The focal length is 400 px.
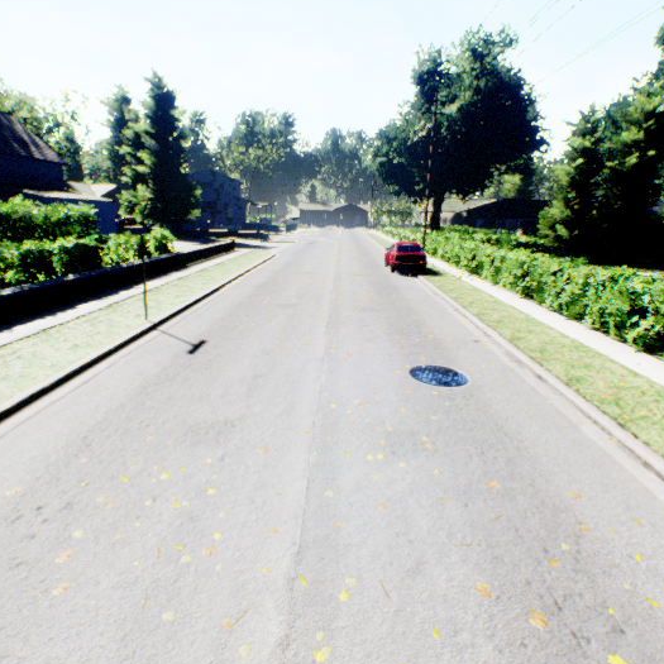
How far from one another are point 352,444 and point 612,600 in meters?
2.97

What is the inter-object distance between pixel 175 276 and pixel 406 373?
13.1 m

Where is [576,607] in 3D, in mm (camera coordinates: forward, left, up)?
(3400, -1953, -2193)

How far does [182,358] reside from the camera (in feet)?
27.4

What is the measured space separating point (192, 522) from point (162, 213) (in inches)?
1708

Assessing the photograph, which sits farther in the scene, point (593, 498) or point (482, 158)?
point (482, 158)

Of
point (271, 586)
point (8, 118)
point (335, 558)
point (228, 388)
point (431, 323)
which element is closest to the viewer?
point (271, 586)

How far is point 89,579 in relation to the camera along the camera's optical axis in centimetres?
344

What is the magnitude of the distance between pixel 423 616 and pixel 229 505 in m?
2.10

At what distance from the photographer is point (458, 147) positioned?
146ft

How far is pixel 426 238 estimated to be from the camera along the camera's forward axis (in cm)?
3300

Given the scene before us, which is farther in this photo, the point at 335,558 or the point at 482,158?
the point at 482,158

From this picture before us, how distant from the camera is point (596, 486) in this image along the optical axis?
4920mm

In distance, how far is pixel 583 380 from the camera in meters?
7.85

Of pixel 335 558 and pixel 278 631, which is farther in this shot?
pixel 335 558

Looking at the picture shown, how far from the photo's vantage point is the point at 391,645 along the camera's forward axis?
10.0 ft

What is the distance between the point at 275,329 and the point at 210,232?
3740 centimetres

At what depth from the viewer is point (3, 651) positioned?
2900 mm

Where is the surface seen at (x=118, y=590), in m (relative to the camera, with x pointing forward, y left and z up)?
(3.37, 1.70, -2.04)

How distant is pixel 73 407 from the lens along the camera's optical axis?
6195mm

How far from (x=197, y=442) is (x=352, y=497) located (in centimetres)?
221

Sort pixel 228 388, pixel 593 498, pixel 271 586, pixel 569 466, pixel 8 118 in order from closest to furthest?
pixel 271 586 < pixel 593 498 < pixel 569 466 < pixel 228 388 < pixel 8 118

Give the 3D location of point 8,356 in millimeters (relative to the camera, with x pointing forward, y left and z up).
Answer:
(7778, 6182, -435)
